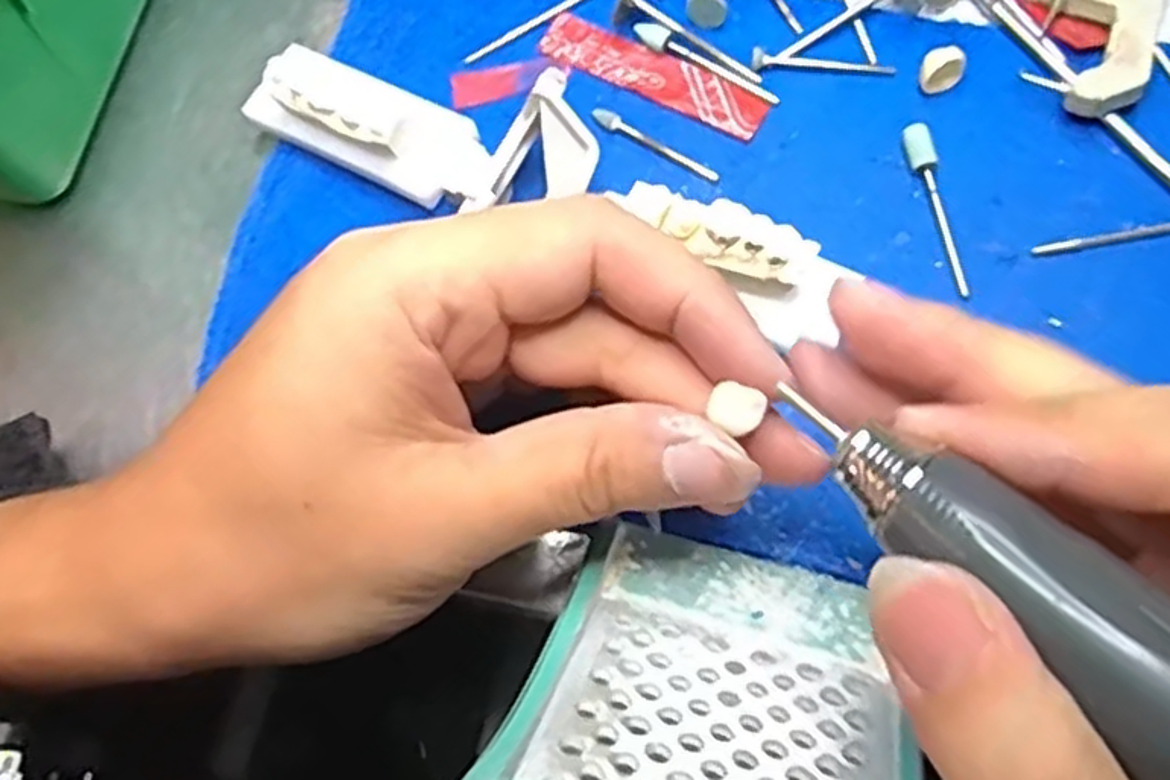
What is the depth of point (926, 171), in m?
0.251
